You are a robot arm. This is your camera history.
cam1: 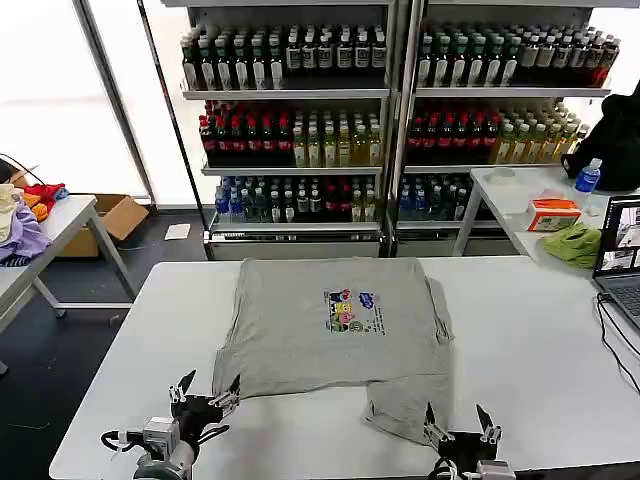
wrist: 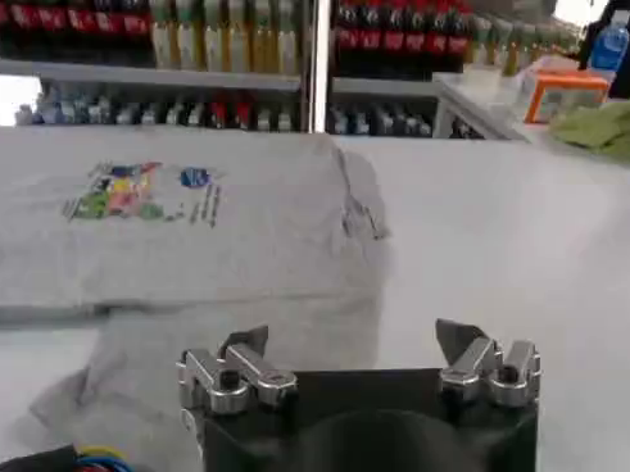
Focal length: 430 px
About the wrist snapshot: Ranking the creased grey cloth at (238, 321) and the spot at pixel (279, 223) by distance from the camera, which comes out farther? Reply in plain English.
The more distant is the spot at pixel (279, 223).
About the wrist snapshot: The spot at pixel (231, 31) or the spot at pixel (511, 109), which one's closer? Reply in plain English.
The spot at pixel (511, 109) is closer.
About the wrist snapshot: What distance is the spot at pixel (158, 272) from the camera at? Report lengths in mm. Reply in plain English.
Roughly 355 mm.
